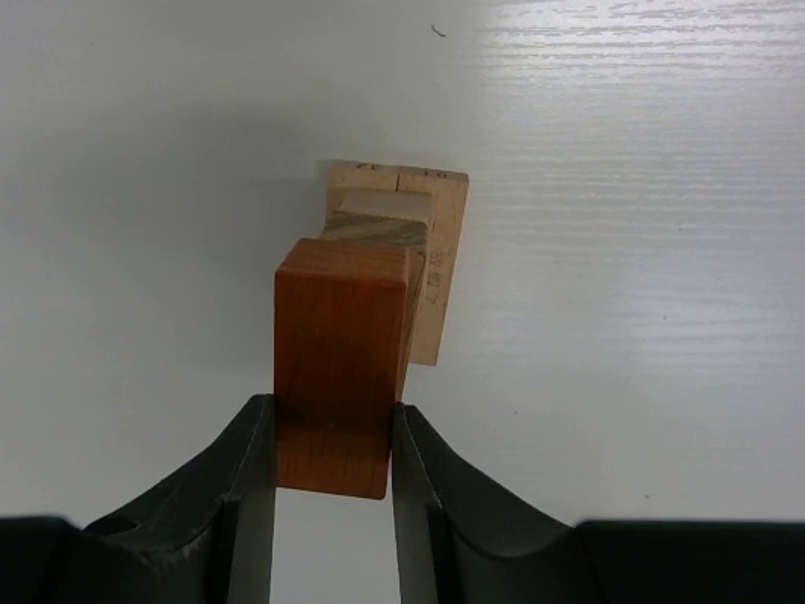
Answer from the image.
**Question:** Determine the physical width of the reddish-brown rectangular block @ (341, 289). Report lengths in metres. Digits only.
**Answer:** 0.029

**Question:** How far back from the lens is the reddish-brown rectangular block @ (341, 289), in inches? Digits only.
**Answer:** 5.0

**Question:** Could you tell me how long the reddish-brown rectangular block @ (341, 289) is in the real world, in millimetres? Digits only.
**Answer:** 62

